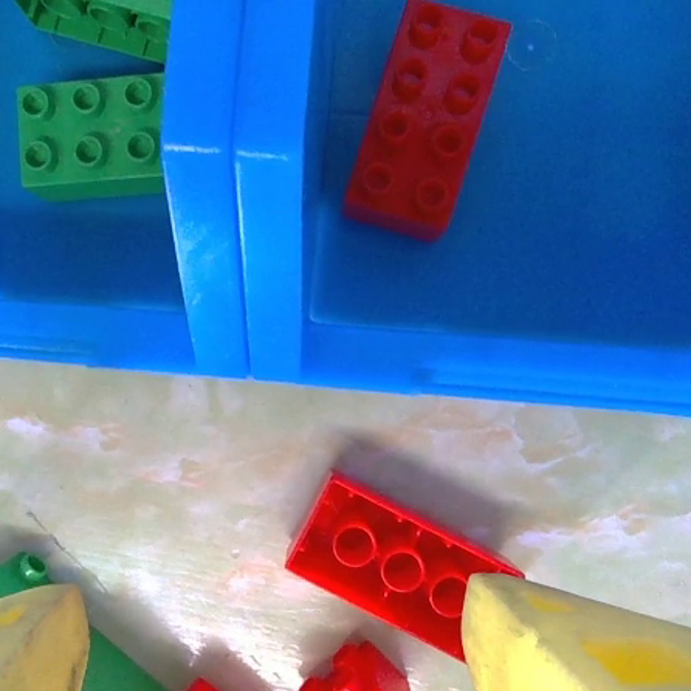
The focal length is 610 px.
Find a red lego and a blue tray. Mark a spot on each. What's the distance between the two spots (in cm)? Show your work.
Red lego: at (397, 561), depth ≈ 18.2 cm
Blue tray: at (214, 234), depth ≈ 10.5 cm
Difference across the image ≈ 9.5 cm
Depth difference = 18.2 − 10.5 = 7.7 cm
Distance = √(difference across the image² + depth difference²) = √(9.5² + 7.7²) = 12.2 cm
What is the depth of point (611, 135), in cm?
19.1
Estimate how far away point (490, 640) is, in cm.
8.3
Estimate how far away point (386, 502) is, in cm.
18.0
